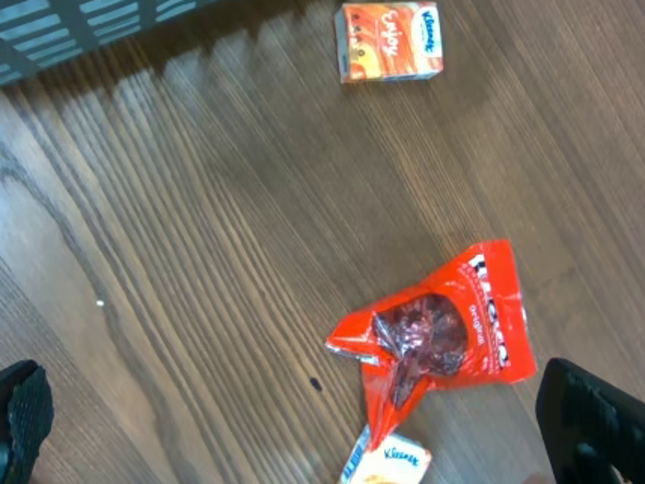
Q: Estimate the physical length of the small orange box @ (x=389, y=32) from the picture. Use centimeters.
A: 7.6 centimeters.
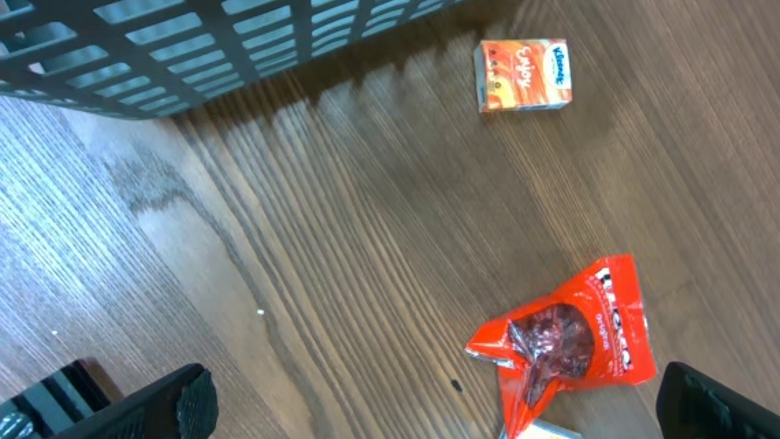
Q: Estimate the physical length of the small orange carton @ (x=523, y=66) from the picture. Use centimeters.
A: 7.7 centimeters.
